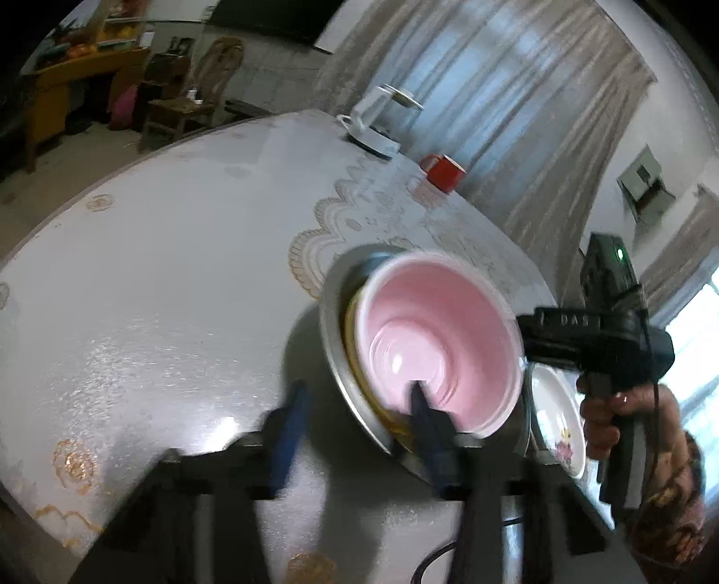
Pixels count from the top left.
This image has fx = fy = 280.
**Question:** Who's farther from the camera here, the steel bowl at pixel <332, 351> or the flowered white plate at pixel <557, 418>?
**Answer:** The flowered white plate

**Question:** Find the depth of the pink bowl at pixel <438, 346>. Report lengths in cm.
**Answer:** ~19.1 cm

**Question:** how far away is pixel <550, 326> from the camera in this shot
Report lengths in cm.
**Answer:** ~14.9 cm

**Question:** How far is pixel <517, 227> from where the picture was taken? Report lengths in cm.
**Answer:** ~163.2 cm

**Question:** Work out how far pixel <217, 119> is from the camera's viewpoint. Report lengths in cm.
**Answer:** ~151.7 cm

